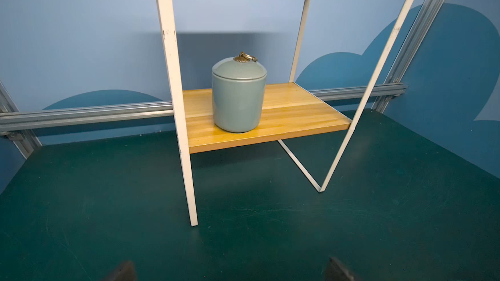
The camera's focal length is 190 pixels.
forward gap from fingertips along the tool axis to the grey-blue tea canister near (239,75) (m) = 0.182
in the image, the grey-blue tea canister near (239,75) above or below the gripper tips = above
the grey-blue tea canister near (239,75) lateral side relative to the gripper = right
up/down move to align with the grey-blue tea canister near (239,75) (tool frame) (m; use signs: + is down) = -0.061
